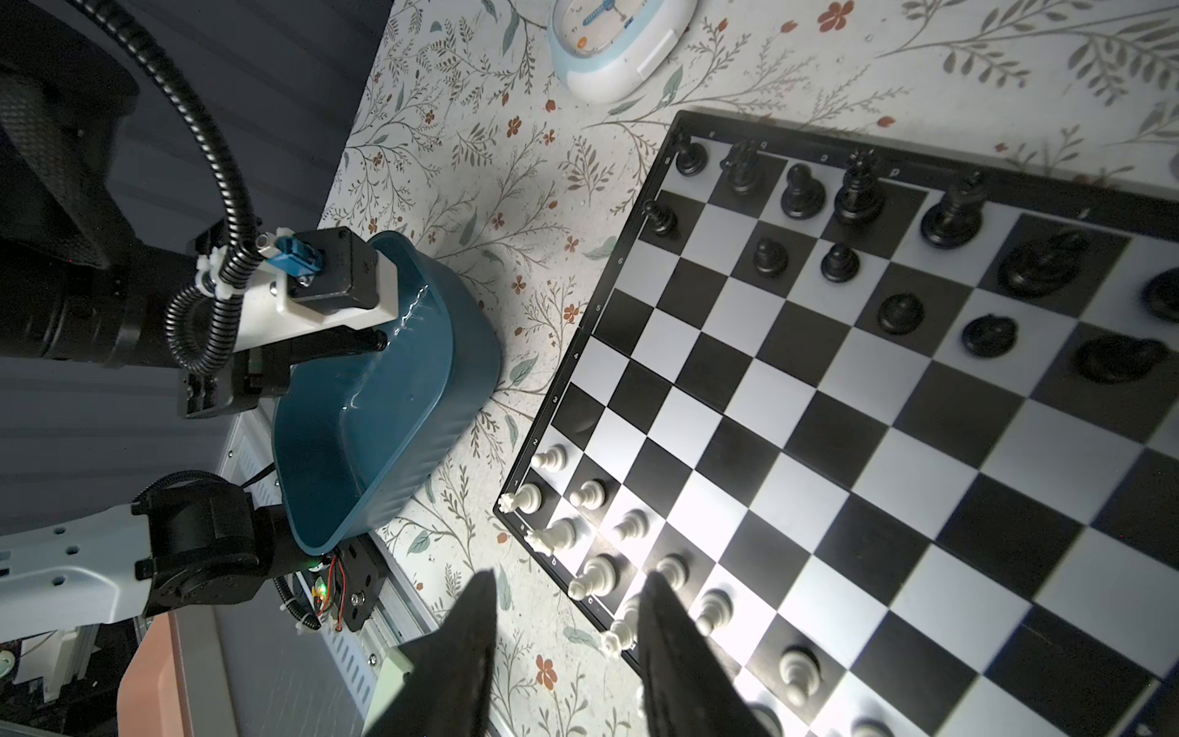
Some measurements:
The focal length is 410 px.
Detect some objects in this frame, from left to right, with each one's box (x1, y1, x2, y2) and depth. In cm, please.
1. black white chessboard: [496, 114, 1179, 737], 17.3 cm
2. white chess piece: [499, 483, 543, 514], 27.3 cm
3. white chess piece: [525, 519, 577, 555], 25.5 cm
4. white chess piece: [531, 445, 567, 472], 26.7 cm
5. white chess piece: [567, 480, 606, 510], 24.8 cm
6. white chess piece: [568, 555, 618, 601], 23.7 cm
7. black chess piece: [642, 200, 677, 236], 24.7 cm
8. black chess piece: [672, 130, 708, 177], 24.1 cm
9. white chess piece: [695, 589, 733, 637], 20.4 cm
10. black chess piece: [720, 141, 764, 197], 22.3 cm
11. black chess piece: [753, 237, 788, 278], 21.0 cm
12. black chess piece: [781, 163, 826, 219], 19.9 cm
13. black chess piece: [820, 243, 860, 283], 19.1 cm
14. black chess piece: [834, 150, 885, 225], 18.6 cm
15. black chess piece: [877, 293, 924, 335], 17.8 cm
16. black chess piece: [920, 170, 988, 249], 16.4 cm
17. black chess piece: [961, 314, 1018, 358], 16.1 cm
18. black chess piece: [998, 230, 1089, 297], 15.4 cm

